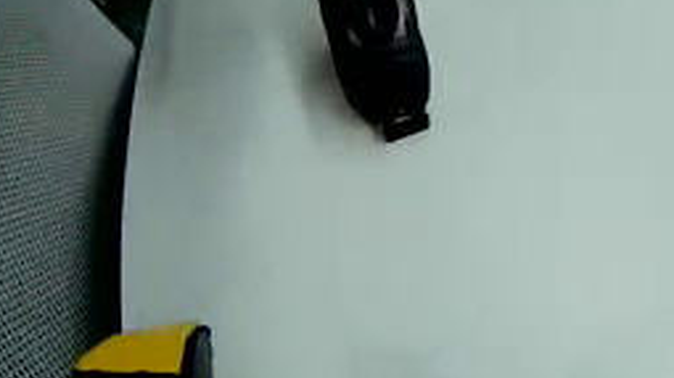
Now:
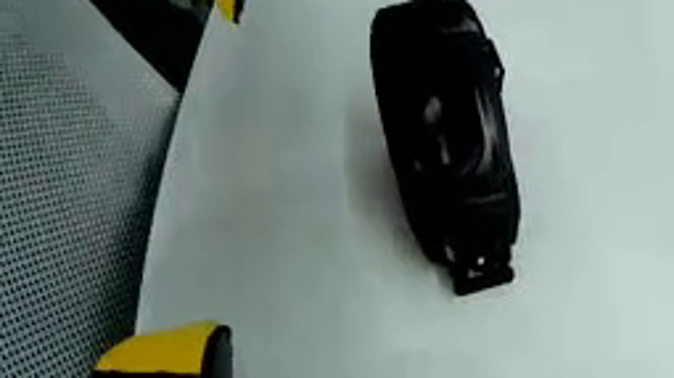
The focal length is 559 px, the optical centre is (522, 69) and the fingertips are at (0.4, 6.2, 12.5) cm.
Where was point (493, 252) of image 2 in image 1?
[411, 105]
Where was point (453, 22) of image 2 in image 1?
out of view
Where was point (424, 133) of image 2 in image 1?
[355, 5]
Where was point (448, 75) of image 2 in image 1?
out of view
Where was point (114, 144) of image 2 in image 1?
[85, 86]
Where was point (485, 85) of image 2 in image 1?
out of view
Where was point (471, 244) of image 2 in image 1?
[394, 95]
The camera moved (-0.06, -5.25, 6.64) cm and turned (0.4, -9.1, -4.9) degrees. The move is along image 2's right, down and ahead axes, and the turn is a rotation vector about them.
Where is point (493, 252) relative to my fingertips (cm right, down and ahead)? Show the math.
Same point in image 1: (411, 105)
Lens distortion: small
With the camera's turn undone = (411, 105) rotated by (-0.4, 9.1, 4.9) degrees = (498, 103)
Shift in y = 103 - 252 = -149 px
Pixels from centre = 103 - 69 = 34 px
Depth = (focal length * move down - pixels from centre * move ahead) / shift = (559 * (-5.25) - 34 * 6.64) / (-149) = (-2934.75 - 225.76) / (-149) = -3160.51 / (-149) = 21.2 cm
Right of the camera ~ -1.1 cm
Down from the camera ~ 7.2 cm
Offset = (right, down, depth) - fingertips = (-1.1, 7.2, 21.2) - (0.4, 6.2, 12.5) = (-1.5, 1.0, 8.7) cm
If I closed now, would that point be between the fingertips? no
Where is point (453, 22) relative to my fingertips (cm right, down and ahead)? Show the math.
Same point in image 1: out of view, so can't triangulate
Depth ~ 20.0 cm
Right of the camera = (x - centre x) * depth / focal length = (453 - 522) * 20.0 / 559 = -2.5 cm
Down from the camera = (y - centre y) * depth / focal length = (22 - 69) * 20.0 / 559 = -1.7 cm
Offset = (right, down, depth) - fingertips = (-2.5, -1.7, 20.0) - (0.4, 6.2, 12.5) = (-2.9, -7.9, 7.5) cm
If I closed now, would that point be between the fingertips? no
